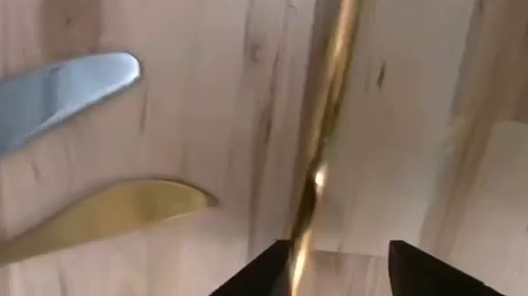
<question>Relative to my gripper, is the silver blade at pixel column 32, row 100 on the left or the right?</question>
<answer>Left</answer>
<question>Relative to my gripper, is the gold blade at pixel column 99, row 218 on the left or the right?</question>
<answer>Left</answer>
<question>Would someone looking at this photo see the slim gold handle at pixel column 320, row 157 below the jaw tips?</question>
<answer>No</answer>
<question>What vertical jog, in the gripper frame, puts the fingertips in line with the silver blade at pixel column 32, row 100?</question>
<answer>4.3 cm up</answer>
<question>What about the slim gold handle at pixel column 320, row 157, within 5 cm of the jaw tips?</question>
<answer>Yes</answer>
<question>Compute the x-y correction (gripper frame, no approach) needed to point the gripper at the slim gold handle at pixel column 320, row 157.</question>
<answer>0.7 cm left, 2.6 cm up</answer>
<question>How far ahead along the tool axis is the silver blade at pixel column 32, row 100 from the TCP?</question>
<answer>0.8 cm</answer>
